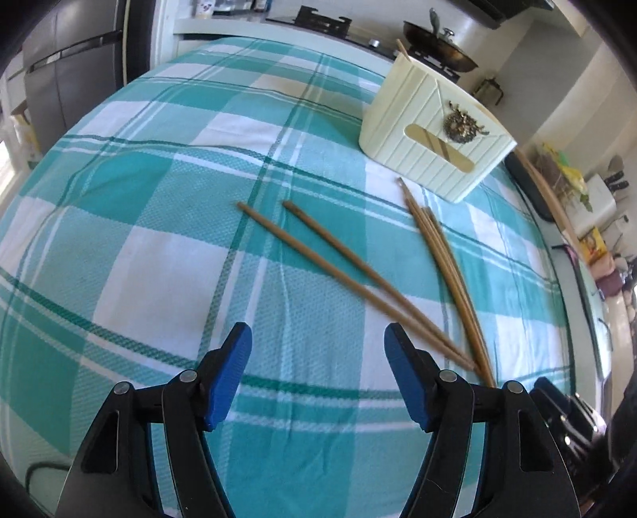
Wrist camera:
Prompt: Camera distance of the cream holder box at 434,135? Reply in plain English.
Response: 216 mm or so.

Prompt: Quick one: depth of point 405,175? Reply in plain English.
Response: That's 269 mm.

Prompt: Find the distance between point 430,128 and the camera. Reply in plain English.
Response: It's 210 mm away.

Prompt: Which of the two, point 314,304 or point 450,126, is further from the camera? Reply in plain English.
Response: Point 450,126 is farther.

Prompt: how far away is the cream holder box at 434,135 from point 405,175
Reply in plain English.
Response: My estimate is 65 mm.

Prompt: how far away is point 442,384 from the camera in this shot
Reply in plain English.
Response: Around 68 mm.

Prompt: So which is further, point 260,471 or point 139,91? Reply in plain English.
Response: It would be point 139,91.

